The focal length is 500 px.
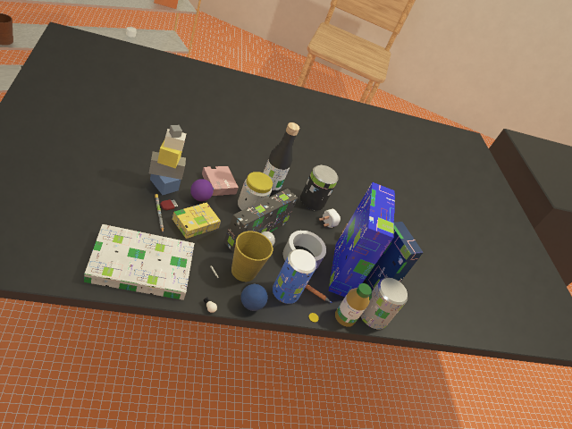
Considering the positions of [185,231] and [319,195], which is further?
[319,195]

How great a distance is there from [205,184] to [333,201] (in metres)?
0.399

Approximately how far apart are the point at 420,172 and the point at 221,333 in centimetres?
89.4

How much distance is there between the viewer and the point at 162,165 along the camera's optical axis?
1.215 meters

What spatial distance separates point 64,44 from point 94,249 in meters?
0.860

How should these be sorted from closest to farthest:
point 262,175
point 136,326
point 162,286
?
point 162,286, point 262,175, point 136,326

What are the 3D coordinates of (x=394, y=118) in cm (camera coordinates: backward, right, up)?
(-192.4, 41.7, 36.9)

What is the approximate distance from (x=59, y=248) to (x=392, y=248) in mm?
734

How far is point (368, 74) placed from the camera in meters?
2.580

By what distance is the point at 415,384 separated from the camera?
1.888m

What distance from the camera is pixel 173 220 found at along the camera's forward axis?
1.199 meters

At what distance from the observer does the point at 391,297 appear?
1099 mm

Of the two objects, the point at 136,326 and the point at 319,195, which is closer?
the point at 319,195

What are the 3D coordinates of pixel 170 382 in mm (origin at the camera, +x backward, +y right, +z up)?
(-1596, -369, -534)

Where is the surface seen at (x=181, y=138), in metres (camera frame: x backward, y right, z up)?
(-1.169, -0.243, 0.176)

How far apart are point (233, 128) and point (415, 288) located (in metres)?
0.718

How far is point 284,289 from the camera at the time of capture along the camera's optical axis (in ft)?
3.616

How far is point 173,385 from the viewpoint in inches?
62.67

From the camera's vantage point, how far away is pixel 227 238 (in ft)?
3.897

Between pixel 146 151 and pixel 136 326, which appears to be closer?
pixel 146 151

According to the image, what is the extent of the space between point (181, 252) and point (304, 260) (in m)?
0.272

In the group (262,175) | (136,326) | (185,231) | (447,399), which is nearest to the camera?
(185,231)

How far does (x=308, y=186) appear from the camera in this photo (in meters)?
1.355
